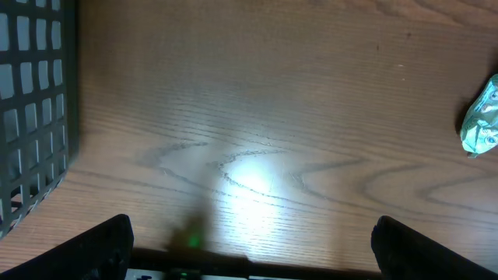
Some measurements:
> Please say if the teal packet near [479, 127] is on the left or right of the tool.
Should be right.
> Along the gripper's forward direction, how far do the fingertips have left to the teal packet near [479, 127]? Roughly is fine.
Close to 0.20 metres.
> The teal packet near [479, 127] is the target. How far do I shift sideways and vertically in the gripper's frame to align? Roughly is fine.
You'd move 0.27 metres right and 0.04 metres down.
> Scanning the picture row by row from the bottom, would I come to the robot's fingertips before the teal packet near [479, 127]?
Yes.
